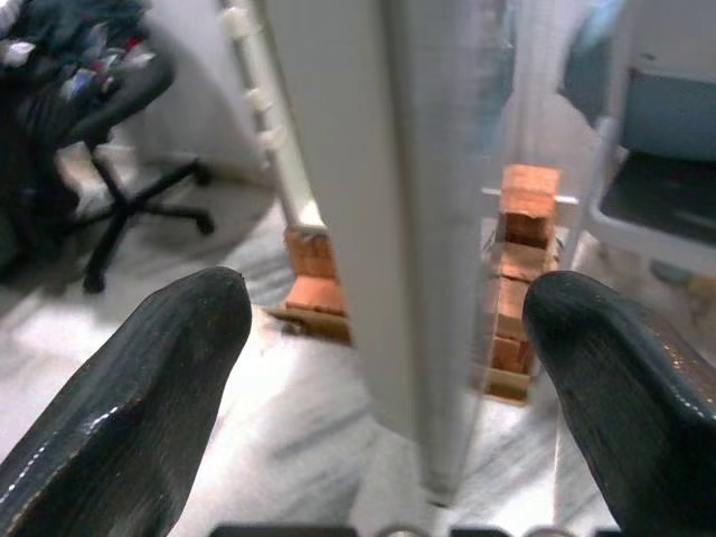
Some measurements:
In this picture, how far from the camera is point column 93, row 106? around 103.0 centimeters
Estimate depth: point column 145, row 317. around 7.1 centimeters
From this vantage point, how far off is point column 603, row 106? around 62.7 centimeters
Estimate the distance from the camera to point column 227, row 286. around 9.0 centimeters
Give the depth of point column 680, row 302 relative to the camera. around 88.6 centimeters
